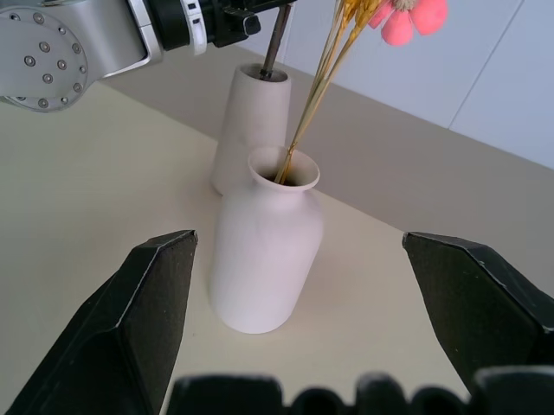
Question: What is the depth value of the spot at <522, 18>? Use a full sentence.
Answer: In camera coordinates, the spot at <522, 18> has a depth of 573 mm.

Question: Depth-wise, the spot at <72, 79> or the spot at <539, 54>: which comes first? Use a full sentence.
Answer: When the spot at <72, 79> and the spot at <539, 54> are compared by distance to the camera, the closer is the spot at <72, 79>.

Question: depth of the spot at <461, 90>
Use a full sentence.
Answer: The spot at <461, 90> appears at a camera distance of 668 mm.

Question: How much distance separates the camera from the spot at <421, 13>? Use a full sentence.
Answer: The depth of the spot at <421, 13> is 194 mm.

